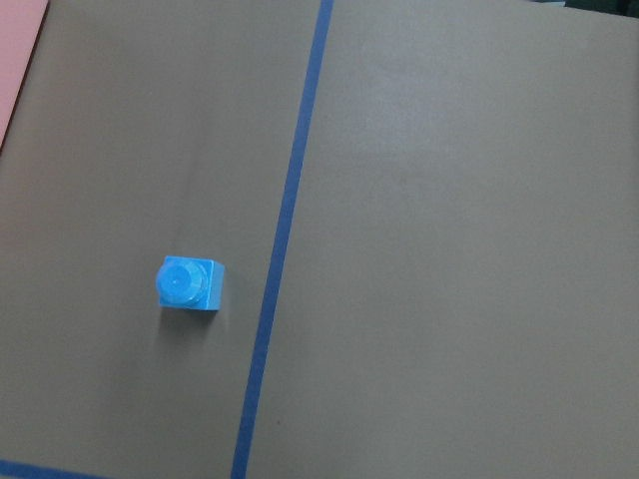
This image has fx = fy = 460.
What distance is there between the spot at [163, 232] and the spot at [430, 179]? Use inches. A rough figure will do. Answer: About 8 in
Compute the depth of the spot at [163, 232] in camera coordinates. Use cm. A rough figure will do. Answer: About 33 cm
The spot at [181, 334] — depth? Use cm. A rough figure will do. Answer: About 32 cm
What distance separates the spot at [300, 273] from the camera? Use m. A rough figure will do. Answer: About 0.33 m
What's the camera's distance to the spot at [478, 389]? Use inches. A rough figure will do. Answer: About 13 in
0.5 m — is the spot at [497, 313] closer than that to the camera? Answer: Yes
